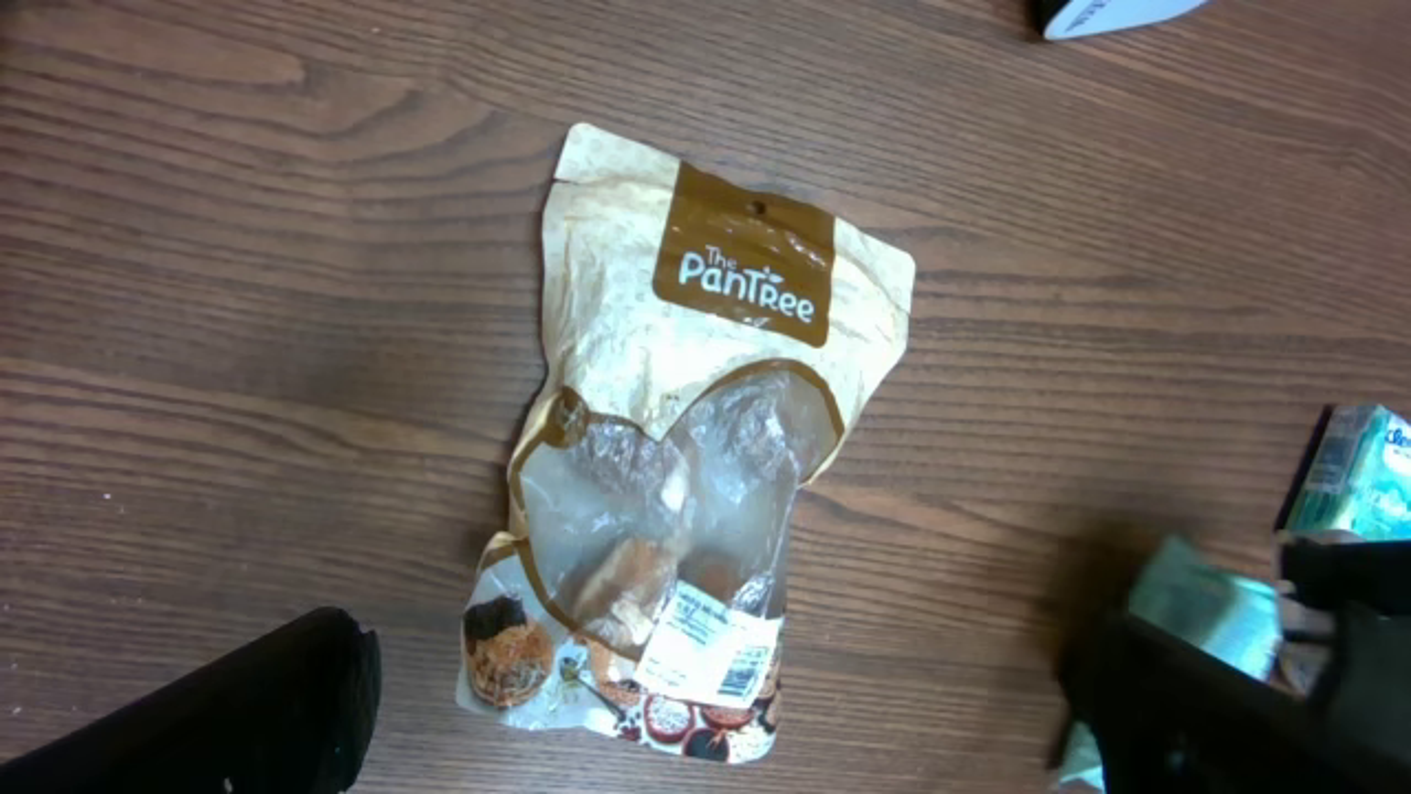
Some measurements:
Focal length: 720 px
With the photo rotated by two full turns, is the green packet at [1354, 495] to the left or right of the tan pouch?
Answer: Right
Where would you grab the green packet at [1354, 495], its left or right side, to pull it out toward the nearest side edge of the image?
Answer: Right
